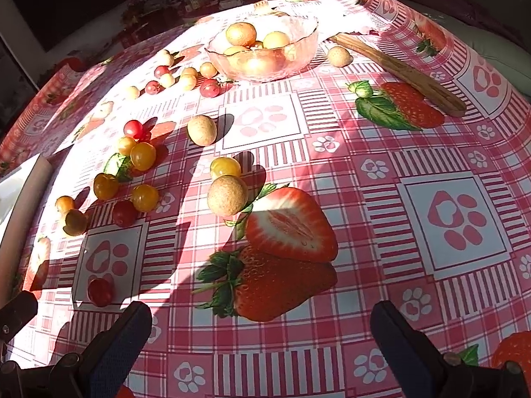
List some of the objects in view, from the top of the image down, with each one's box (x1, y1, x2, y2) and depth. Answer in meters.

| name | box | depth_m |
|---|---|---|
| small brown potato | [225, 22, 257, 47] | 0.240 |
| small brown potato | [263, 31, 290, 49] | 0.244 |
| wooden stick | [329, 33, 466, 117] | 0.175 |
| small brown potato | [327, 46, 353, 67] | 0.225 |
| small brown potato | [200, 61, 218, 78] | 0.269 |
| red cherry tomato | [199, 78, 221, 98] | 0.238 |
| red cherry tomato | [145, 80, 164, 95] | 0.283 |
| small brown potato | [187, 115, 217, 146] | 0.195 |
| red cherry tomato | [123, 120, 144, 140] | 0.236 |
| yellow cherry tomato | [130, 142, 156, 171] | 0.203 |
| yellow cherry tomato | [210, 157, 241, 180] | 0.170 |
| yellow cherry tomato | [93, 173, 119, 200] | 0.197 |
| small brown potato | [207, 175, 248, 217] | 0.153 |
| yellow cherry tomato | [131, 184, 159, 213] | 0.179 |
| small brown potato | [55, 196, 75, 215] | 0.204 |
| red cherry tomato | [112, 200, 138, 228] | 0.178 |
| small brown potato | [60, 209, 88, 237] | 0.186 |
| red cherry tomato | [87, 278, 114, 307] | 0.150 |

